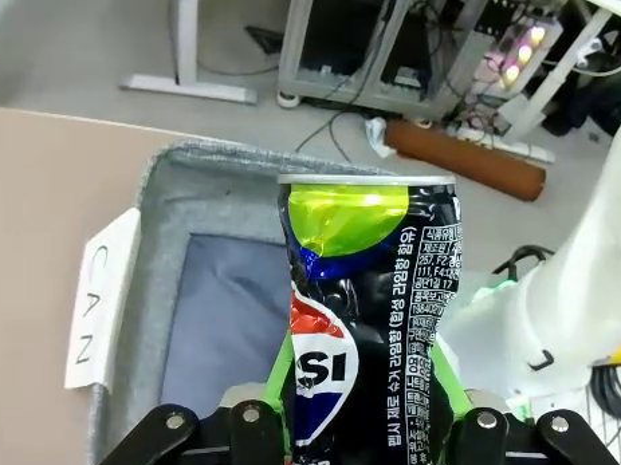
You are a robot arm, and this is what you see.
### If you measured from the camera, would the surface at (x=255, y=126) or the surface at (x=309, y=421) be closer?
A) the surface at (x=309, y=421) B) the surface at (x=255, y=126)
A) the surface at (x=309, y=421)

### Tell me if the can at (x=370, y=331) is beyond 0.15 m from the camera.
A) No B) Yes
A) No

### I need the actual distance from the surface at (x=388, y=119) to the can at (x=370, y=331), not the on-screen one.
A) 1.53 m B) 2.46 m C) 3.95 m
A) 1.53 m

### Please report the distance between the lens and the surface at (x=513, y=232).
A) 1.46 m B) 0.17 m C) 0.72 m D) 0.35 m
A) 1.46 m

